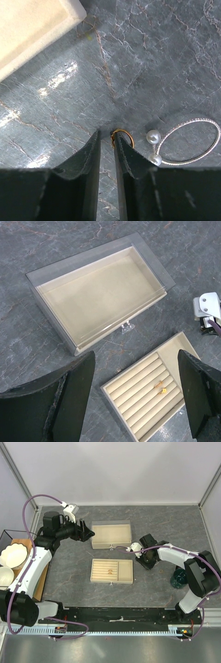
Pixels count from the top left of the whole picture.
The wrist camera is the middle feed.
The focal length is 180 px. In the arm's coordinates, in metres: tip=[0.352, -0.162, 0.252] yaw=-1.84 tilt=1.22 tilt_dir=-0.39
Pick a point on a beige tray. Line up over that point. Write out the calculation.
Beige tray: at (135, 382)
Spot straight below the gripper: (98, 377)
Error right in the picture ≈ 0.076 m
Error up in the picture ≈ -0.010 m
Picture right, in the arm's axes = (cos(yaw), sin(yaw)) = (cos(-1.84), sin(-1.84)) = (-0.266, -0.964)
Picture up, in the arm's axes = (-sin(yaw), cos(yaw)) = (0.964, -0.266)
Move = error right × picture right + error up × picture up = 0.076 × (-0.266, -0.964) + (-0.010) × (0.964, -0.266) = (-0.030, -0.071) m
Goal = tip + move = (0.352, -0.162) + (-0.030, -0.071) = (0.322, -0.233) m
Length of the move = √((-0.030)² + (-0.071)²) = 0.077 m
Already lined up (within 0.02 m)? 0.077 ≥ 0.02, so no
